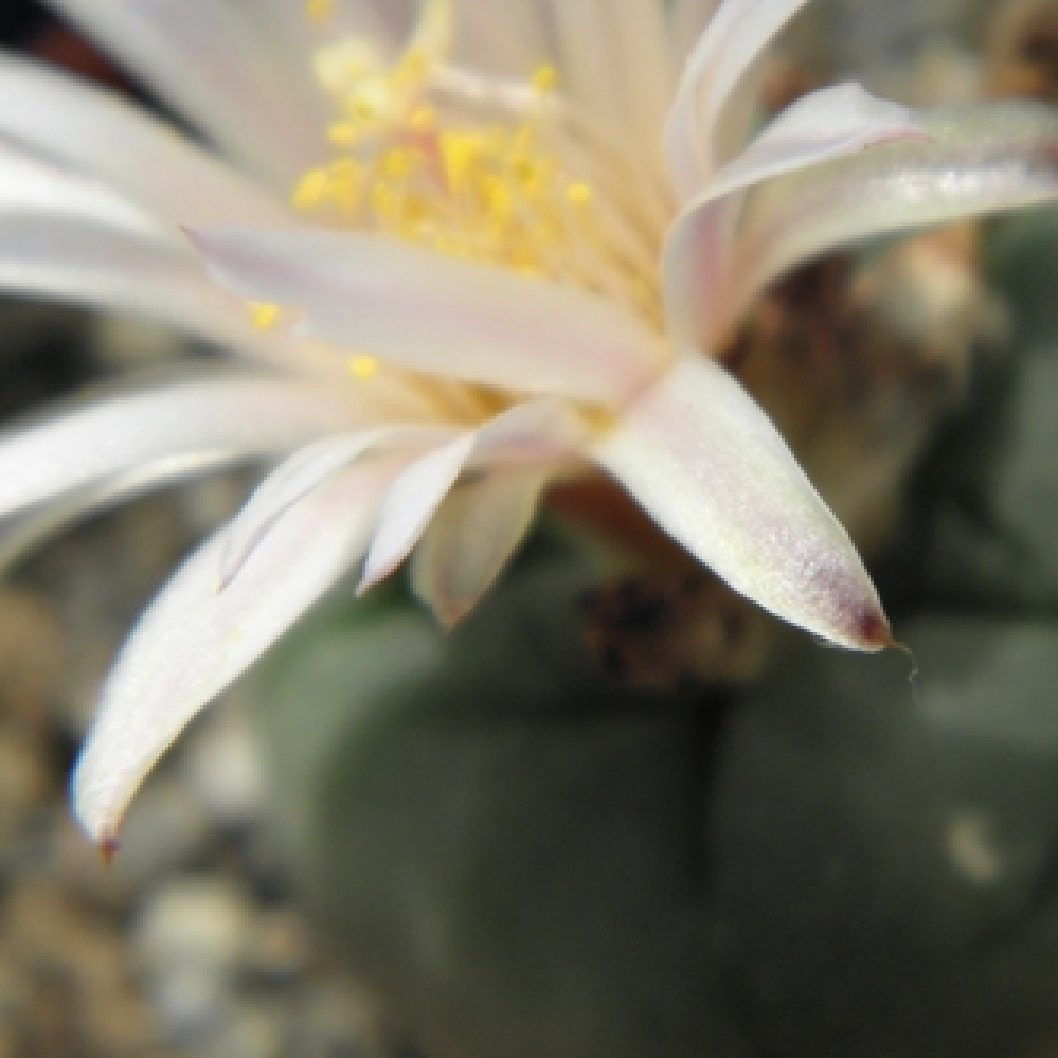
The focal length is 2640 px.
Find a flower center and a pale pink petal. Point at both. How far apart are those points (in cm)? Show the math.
Flower center: at (468, 163), depth ≈ 7.2 cm
Pale pink petal: at (440, 312), depth ≈ 6.0 cm
Offset across the image ≈ 0.5 cm
Depth offset = 7.2 - 6.0 = 1.2 cm
Distance = sqrt(offset across the image^2 + depth offset^2) = sqrt(0.5^2 + 1.2^2) = 1.3 cm
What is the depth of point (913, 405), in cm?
7.5
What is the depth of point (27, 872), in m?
0.093
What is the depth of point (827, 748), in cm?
7.0
